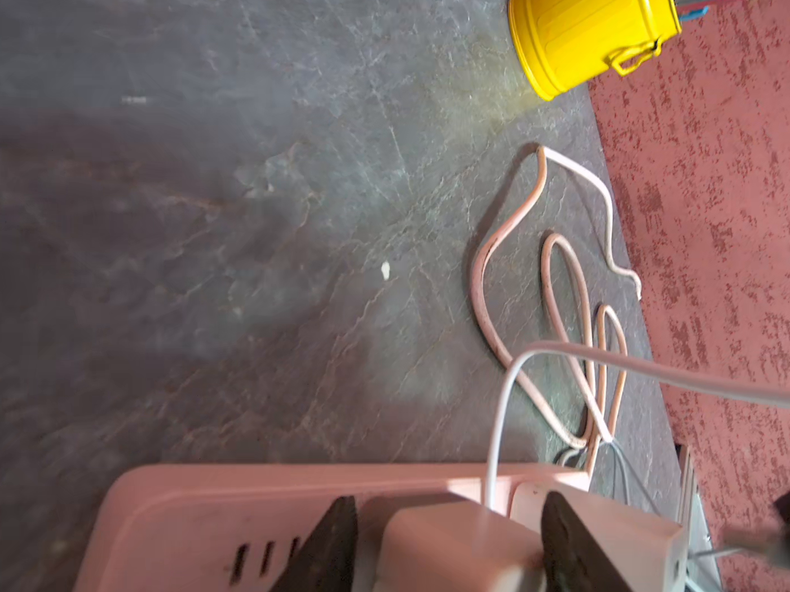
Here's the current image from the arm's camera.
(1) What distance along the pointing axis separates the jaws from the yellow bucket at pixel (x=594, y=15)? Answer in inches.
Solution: 11.6 in
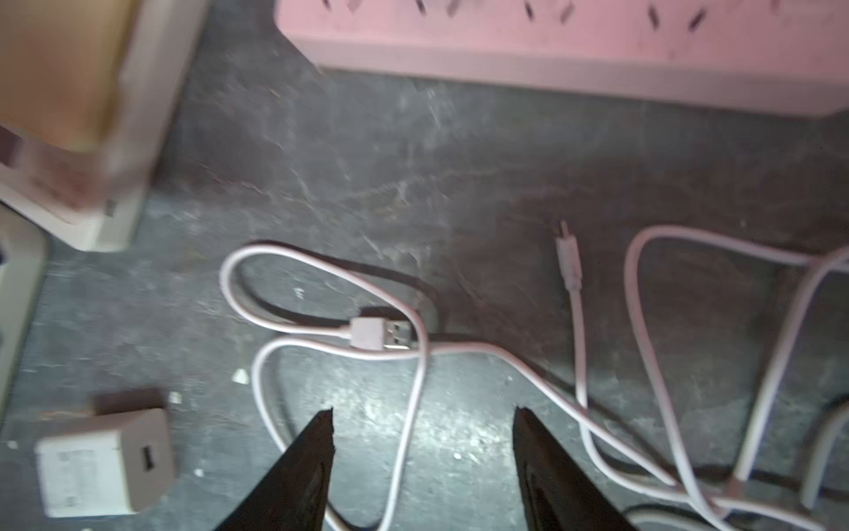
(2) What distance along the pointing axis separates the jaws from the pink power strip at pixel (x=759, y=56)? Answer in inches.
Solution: 2.2 in
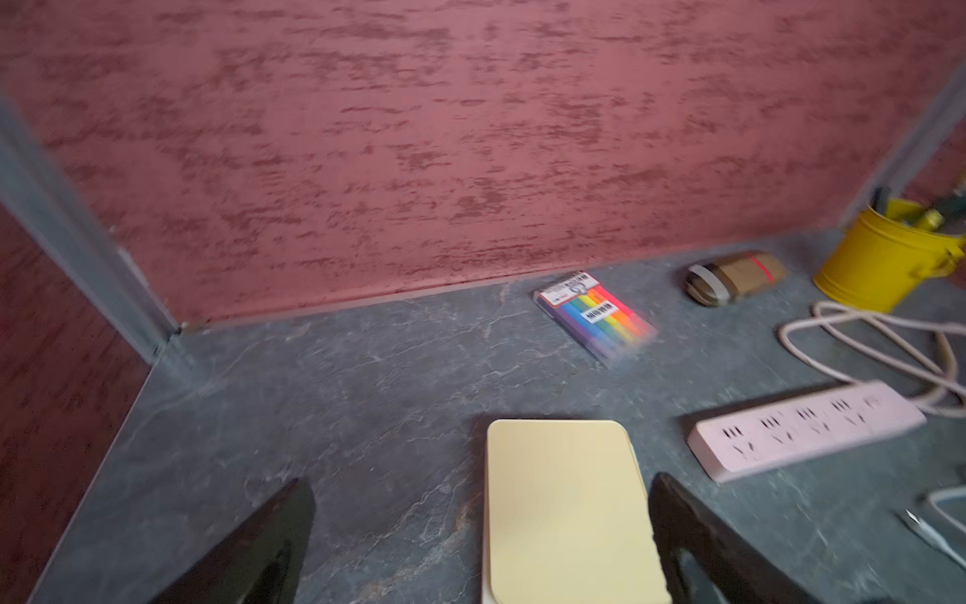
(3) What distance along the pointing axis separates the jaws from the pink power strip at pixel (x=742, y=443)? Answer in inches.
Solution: 6.1 in
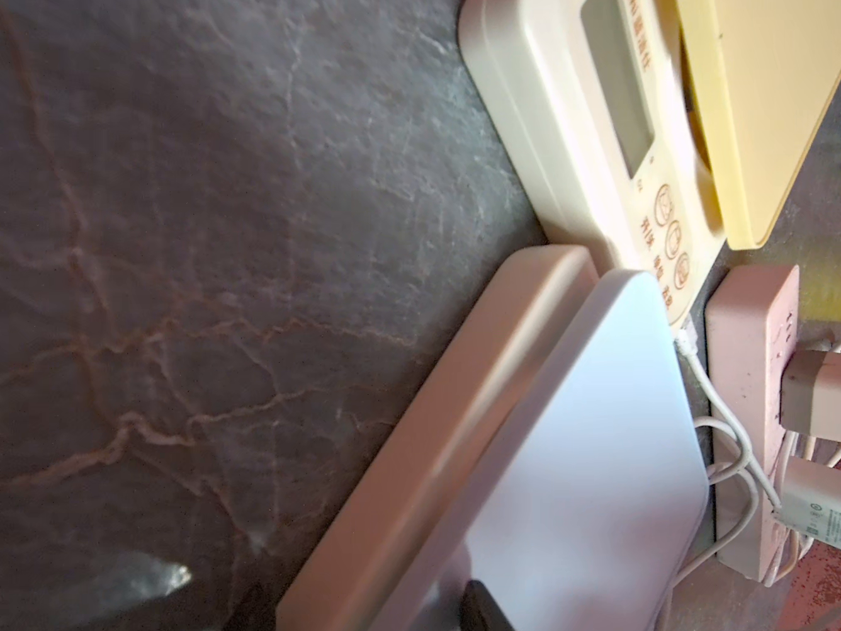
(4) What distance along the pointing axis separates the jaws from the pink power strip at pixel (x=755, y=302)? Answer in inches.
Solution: 5.4 in
